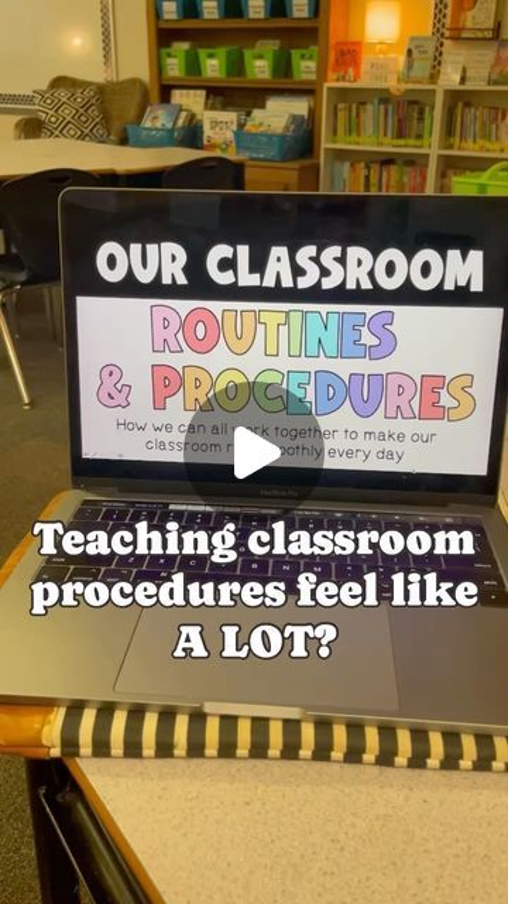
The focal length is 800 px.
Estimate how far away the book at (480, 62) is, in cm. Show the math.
Opposite edges: (485, 43), (476, 86)
True size ≈ 21.9 cm
Apparent size = √((485 - 476)² + (86 - 43)²) = 44 px
Depth = focal length × true size / apparent size = 800 × 21.9 / 44 = 398.2 cm
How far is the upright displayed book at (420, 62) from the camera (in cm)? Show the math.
Opposite edges: (421, 36), (415, 83)
True size ≈ 25.0 cm
Apparent size = √((421 - 415)² + (83 - 36)²) = 47 px
Depth = focal length × true size / apparent size = 800 × 25.0 / 47 = 425.5 cm
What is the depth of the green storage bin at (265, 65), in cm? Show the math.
Opposite edges: (243, 63), (287, 63)
True size ≈ 25.8 cm
Apparent size = 287 - 243 = 44 px
Depth = focal length × true size / apparent size = 800 × 25.8 / 44 = 469.1 cm
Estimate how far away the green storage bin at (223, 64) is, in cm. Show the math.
Opposite edges: (198, 62), (243, 62)
True size ≈ 26.9 cm
Apparent size = 243 - 198 = 45 px
Depth = focal length × true size / apparent size = 800 × 26.9 / 45 = 478.2 cm
